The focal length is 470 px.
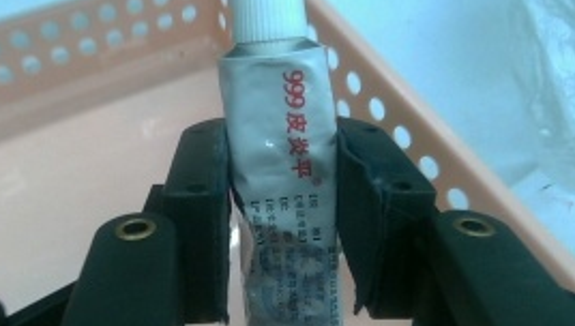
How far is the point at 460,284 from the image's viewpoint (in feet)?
0.221

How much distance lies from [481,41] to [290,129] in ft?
0.865

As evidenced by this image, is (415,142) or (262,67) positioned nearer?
(262,67)

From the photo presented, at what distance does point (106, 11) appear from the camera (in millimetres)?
236

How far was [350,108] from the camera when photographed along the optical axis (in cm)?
19.5

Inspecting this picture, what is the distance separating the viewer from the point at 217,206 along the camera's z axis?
0.078m

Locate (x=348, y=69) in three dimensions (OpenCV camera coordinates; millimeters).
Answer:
(24, -36, 187)

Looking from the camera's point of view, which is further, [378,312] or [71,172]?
[71,172]

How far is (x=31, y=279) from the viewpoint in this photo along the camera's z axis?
0.195 meters

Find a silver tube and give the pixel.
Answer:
(279, 146)

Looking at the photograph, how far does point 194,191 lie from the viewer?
7.9 cm

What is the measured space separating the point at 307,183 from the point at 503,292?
0.044 meters

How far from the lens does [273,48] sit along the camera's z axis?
84 millimetres

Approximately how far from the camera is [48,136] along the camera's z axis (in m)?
0.235

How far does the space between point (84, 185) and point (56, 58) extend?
0.070 metres

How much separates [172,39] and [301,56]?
20.5 cm

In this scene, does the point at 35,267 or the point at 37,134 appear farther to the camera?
the point at 37,134

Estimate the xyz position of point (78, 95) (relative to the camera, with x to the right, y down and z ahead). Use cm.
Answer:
(-11.5, -3.7, 25.0)
